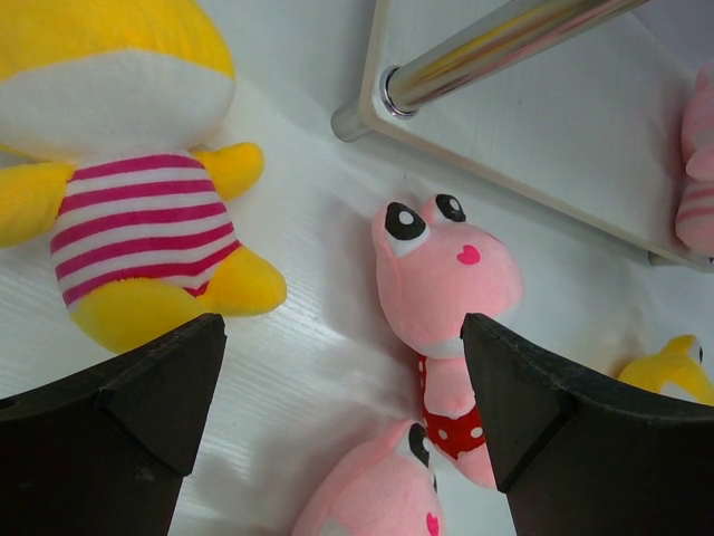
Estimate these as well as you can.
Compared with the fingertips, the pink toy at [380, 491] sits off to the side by 0.7 in to the right.
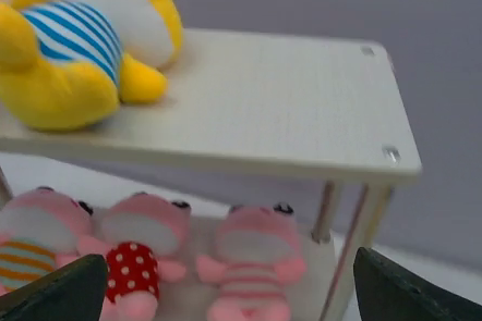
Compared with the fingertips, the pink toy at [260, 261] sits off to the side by 1.0 in to the right.
